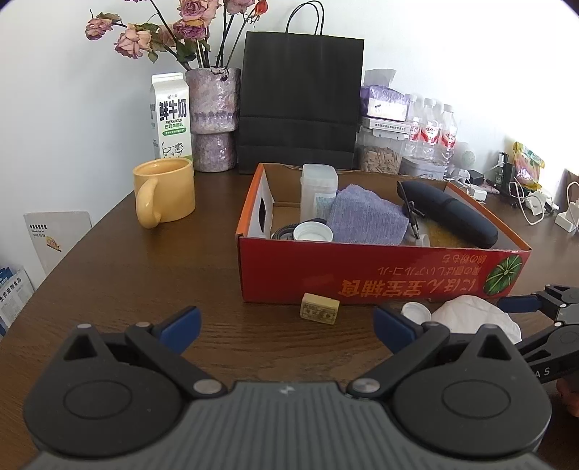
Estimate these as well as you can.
- Find the depth of the dark pouch at <452, 213>. I need it in centimetres.
- around 26.3 centimeters
- So how far away from us is the small yellow block at <319, 307> in this picture in centimetres?
- around 22.2 centimeters
- If you stretched a string from the red cardboard box at <362, 278> straight to the dark pouch at <452, 213>, how long would it be in centimetres?
- around 14.1 centimeters
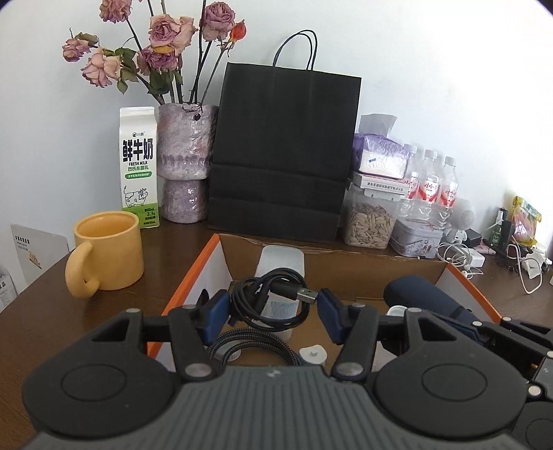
- Find the depth of the point at <179, 195>. I need it in centimetres.
- around 49.4 centimeters
- So how far away from us is the box at <460, 277> in this picture in centimetres?
- around 27.8 centimeters
- If you stretched a string from the box at <460, 277> straight to the point at <134, 186>, how long would it be in centimetres?
- around 54.9 centimeters
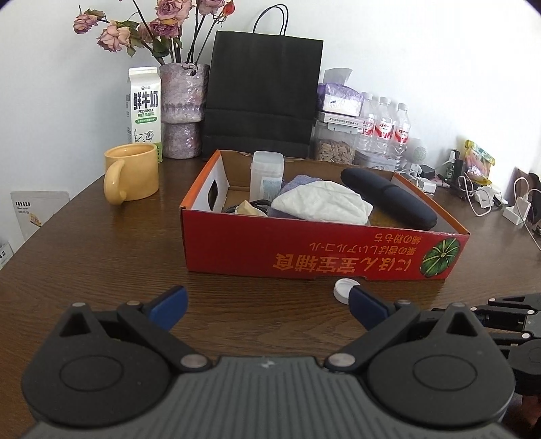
- Find the depth of the vase at <184, 108>. I need it in centimetres.
- around 52.3 centimeters
- So how far away from us is the yellow mug at <132, 172> in this picture in centimetres?
- around 34.8 centimeters
- If you stretched a string from the milk carton at <144, 108> straight to the vase at <184, 108>, how long would it be in centimetres?
- around 9.8 centimeters
